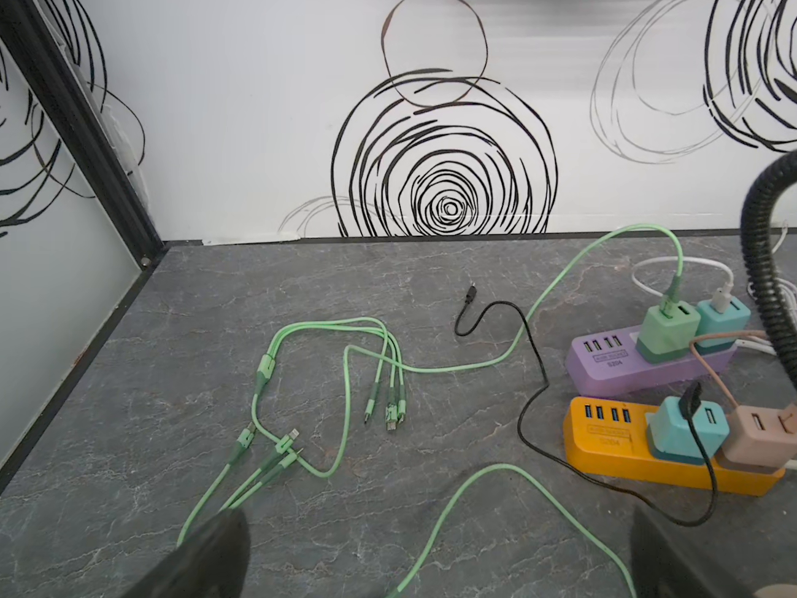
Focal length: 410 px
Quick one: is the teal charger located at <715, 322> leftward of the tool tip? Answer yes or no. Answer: No
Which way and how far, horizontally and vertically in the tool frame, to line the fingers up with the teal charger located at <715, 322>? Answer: 249mm right and 99mm down
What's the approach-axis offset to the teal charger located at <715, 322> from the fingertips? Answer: 251mm
